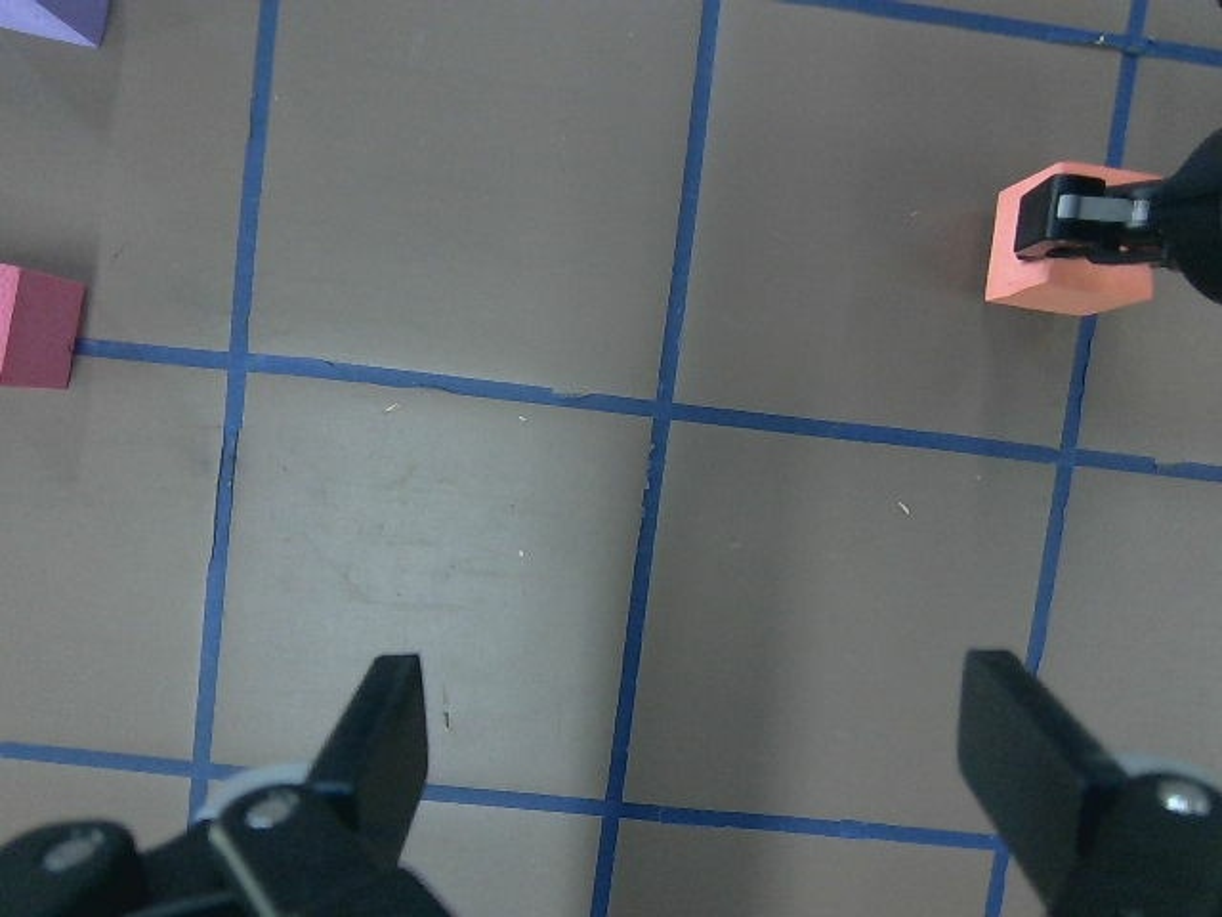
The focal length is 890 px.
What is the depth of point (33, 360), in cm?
46.5
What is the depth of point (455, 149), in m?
0.49
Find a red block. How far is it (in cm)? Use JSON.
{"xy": [41, 306], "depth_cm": 46.1}
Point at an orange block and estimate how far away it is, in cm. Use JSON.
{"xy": [1051, 285], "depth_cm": 45.0}
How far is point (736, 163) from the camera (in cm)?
50.1
